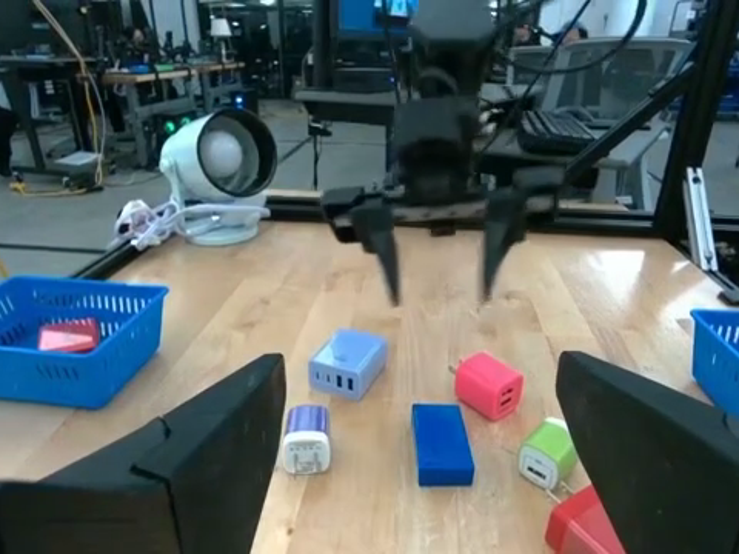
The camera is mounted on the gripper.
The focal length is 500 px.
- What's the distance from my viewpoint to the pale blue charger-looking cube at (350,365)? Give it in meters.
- about 0.386 meters
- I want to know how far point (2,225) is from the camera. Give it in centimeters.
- about 305.9 centimeters
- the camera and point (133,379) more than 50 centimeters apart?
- nope
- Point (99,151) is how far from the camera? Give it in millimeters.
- about 3840 millimeters
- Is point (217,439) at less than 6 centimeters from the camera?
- nope
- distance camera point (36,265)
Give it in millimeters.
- about 2596 millimeters
